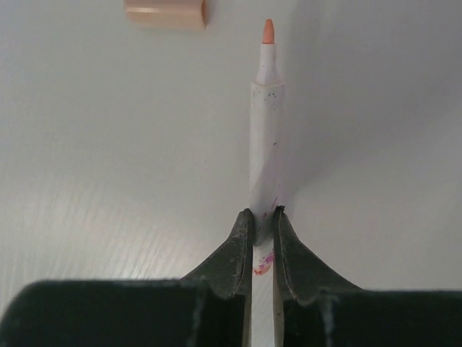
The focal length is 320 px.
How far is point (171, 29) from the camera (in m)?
0.133
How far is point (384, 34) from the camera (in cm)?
13.4
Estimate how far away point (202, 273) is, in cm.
8.0
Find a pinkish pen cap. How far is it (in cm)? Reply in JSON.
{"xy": [173, 14], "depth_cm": 12.9}
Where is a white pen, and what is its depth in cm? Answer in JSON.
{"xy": [268, 90], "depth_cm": 11.5}
